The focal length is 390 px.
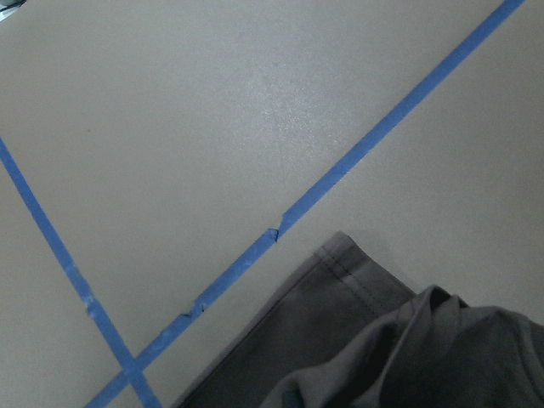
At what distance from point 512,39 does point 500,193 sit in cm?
10.9

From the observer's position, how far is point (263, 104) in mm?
294

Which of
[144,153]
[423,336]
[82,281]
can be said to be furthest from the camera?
[144,153]

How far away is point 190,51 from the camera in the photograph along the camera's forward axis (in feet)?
1.096

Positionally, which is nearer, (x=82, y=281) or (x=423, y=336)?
(x=423, y=336)

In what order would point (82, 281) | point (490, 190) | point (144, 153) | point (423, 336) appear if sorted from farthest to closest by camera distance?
point (144, 153) > point (82, 281) > point (490, 190) > point (423, 336)

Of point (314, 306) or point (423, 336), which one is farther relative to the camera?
point (314, 306)

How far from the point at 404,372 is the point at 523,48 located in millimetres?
216

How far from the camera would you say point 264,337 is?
0.231 m

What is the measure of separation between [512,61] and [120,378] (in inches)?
12.64

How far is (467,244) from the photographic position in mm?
220

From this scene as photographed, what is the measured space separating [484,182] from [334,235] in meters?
0.092

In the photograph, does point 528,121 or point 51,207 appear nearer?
point 528,121

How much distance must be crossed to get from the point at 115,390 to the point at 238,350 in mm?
86

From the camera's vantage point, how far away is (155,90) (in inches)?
12.97

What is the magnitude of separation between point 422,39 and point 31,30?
15.28 inches

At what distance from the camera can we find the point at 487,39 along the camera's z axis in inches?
10.25

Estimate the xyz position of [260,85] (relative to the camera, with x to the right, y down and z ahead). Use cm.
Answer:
(-1.0, -9.0, 30.1)

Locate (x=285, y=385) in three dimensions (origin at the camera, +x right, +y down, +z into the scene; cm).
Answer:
(0.6, 8.6, 18.4)

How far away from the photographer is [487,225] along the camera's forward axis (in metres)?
0.220

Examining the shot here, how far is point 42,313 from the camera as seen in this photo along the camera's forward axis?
283mm

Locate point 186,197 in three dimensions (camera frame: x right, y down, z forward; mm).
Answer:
(-62, -4, 284)

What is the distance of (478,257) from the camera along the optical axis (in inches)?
8.49
